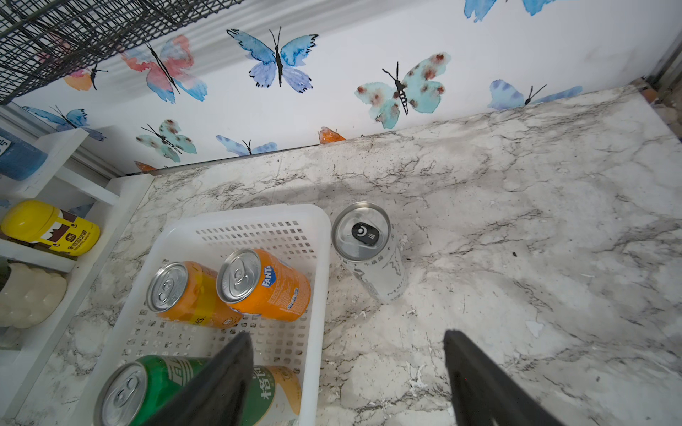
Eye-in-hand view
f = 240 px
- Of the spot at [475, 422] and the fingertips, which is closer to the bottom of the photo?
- the spot at [475, 422]
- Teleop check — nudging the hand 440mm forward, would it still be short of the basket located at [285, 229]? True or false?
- false
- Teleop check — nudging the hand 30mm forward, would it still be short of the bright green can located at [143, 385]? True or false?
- true
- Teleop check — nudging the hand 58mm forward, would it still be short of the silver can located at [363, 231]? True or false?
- true
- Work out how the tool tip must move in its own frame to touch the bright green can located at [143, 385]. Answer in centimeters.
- left: 19.0cm; down: 14.9cm; forward: 6.9cm
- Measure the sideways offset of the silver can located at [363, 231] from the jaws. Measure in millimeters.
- right: 16mm
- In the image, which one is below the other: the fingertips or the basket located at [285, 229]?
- the fingertips
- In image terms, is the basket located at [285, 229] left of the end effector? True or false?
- true
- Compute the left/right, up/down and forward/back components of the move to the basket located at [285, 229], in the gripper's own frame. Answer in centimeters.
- left: 7.7cm; down: 7.1cm; forward: 20.5cm
